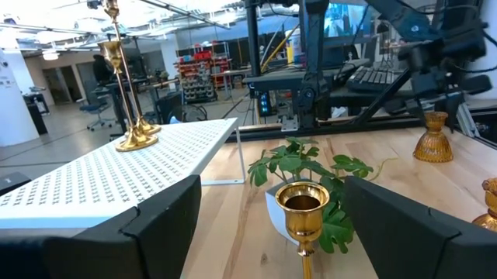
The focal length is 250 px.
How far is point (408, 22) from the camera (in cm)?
53.4
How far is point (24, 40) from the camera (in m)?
4.077
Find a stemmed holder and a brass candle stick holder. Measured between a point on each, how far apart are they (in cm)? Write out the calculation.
Stemmed holder: pixel (432, 151), depth ~ 52.7 cm
Brass candle stick holder: pixel (303, 197), depth ~ 15.9 cm
Difference in the image plane ~ 35.1 cm
Depth difference = 52.7 - 15.9 = 36.8 cm
Distance = sqrt(difference in the image plane**2 + depth difference**2) = sqrt(35.1**2 + 36.8**2) = 50.9 cm
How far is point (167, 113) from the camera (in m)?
3.377
